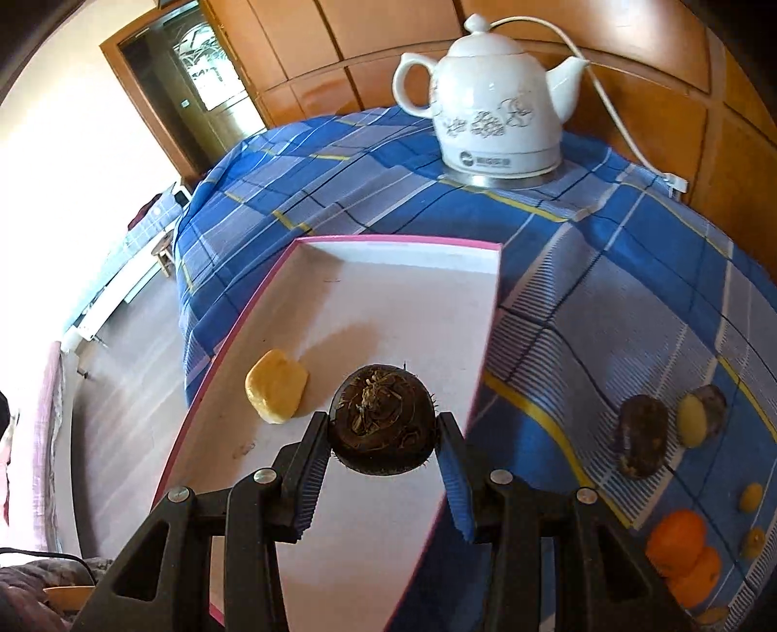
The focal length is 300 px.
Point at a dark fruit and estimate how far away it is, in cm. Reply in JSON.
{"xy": [381, 413], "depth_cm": 10.8}
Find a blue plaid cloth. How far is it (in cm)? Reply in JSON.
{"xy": [624, 295], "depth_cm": 17.0}
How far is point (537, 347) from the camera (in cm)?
16.0
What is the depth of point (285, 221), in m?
0.344
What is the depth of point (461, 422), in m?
0.163
